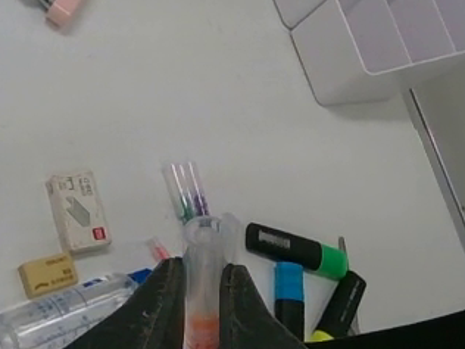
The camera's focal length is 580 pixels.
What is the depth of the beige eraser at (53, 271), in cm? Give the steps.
Real span ~ 3.4 cm
Endpoints: (23, 282), (74, 265)
Span in the image = sqrt((74 - 23)**2 + (282 - 265)**2) = 54 px
Depth = focal length * real span / span in the image = 580 * 3.4 / 54 = 36.5 cm
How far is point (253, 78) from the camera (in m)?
0.563
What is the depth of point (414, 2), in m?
0.606
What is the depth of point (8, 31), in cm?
42.4
